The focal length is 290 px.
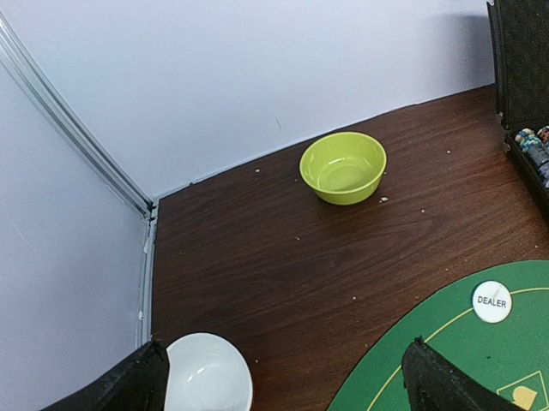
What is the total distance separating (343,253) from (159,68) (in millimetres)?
365

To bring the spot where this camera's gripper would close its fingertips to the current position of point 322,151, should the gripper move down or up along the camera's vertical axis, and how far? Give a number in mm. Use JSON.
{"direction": "up", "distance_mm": 141}

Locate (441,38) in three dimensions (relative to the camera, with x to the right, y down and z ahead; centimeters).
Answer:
(27.3, -30.3, 38.3)

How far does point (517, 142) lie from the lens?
0.315 metres

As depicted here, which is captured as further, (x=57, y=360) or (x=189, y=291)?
(x=189, y=291)

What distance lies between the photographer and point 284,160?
472 millimetres

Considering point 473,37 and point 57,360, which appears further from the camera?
point 473,37

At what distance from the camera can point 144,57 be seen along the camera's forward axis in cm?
34.1

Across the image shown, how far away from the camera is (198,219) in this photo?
1.482 feet

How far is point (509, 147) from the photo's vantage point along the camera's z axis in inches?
12.89

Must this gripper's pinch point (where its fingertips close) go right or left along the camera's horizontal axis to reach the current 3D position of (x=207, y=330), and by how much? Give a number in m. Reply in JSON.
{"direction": "left", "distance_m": 0.095}

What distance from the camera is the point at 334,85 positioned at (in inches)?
17.07

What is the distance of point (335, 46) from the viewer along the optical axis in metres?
0.384

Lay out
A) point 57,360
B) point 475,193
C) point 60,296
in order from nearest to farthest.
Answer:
1. point 57,360
2. point 60,296
3. point 475,193

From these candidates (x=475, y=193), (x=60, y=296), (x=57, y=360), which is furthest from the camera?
(x=475, y=193)

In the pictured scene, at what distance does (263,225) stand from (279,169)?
0.109 metres

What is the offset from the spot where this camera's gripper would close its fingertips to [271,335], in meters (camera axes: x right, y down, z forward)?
(-0.014, 0.085, 0.214)

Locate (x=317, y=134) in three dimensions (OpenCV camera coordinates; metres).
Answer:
(0.062, -0.143, 0.498)

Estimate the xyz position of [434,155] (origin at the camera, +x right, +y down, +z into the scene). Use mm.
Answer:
(227, -88, 386)

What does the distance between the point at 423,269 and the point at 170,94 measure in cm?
42.6

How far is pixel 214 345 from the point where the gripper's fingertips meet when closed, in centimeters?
20.9

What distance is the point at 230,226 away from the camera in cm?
42.2

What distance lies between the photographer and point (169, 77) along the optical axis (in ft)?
1.232

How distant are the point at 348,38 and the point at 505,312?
422mm

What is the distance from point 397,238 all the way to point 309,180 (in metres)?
0.134

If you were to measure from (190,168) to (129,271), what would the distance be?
215mm

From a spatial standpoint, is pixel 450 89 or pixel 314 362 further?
pixel 450 89
